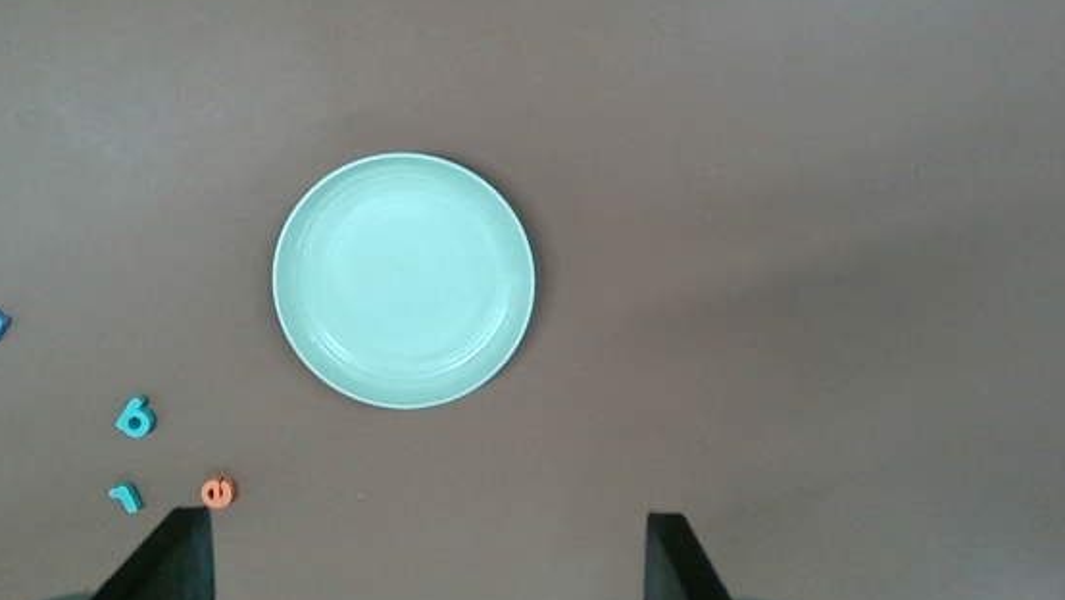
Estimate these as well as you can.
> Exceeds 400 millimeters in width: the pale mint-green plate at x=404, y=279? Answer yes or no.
No
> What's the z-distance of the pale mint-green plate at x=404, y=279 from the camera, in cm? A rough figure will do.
58 centimeters
